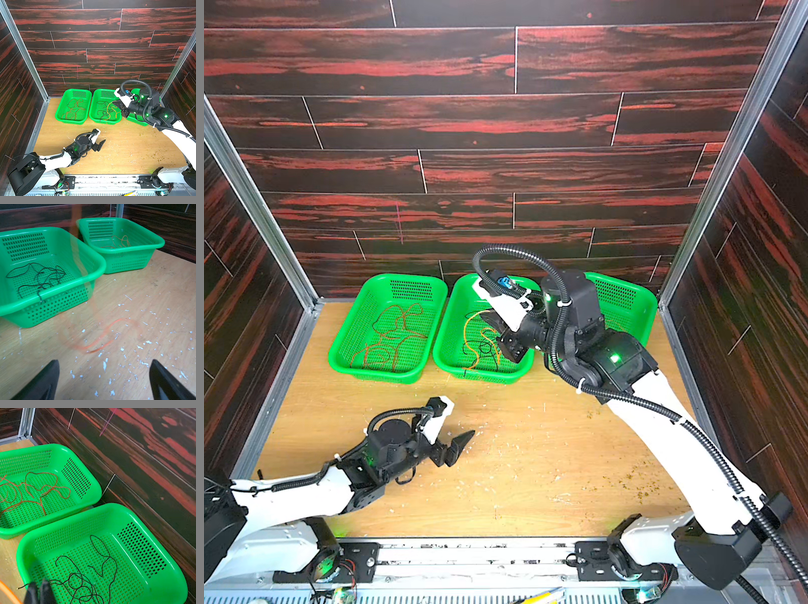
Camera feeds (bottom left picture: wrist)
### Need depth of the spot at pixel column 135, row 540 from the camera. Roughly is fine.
Approximately 0.65 meters.

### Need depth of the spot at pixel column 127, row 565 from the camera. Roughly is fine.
Approximately 0.64 meters.

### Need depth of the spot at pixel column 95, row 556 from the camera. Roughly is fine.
Approximately 0.61 meters.

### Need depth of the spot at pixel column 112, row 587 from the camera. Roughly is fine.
Approximately 0.58 meters.

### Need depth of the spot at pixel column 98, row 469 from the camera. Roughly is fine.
Approximately 0.67 meters.

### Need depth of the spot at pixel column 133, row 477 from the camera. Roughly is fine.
Approximately 0.60 meters.

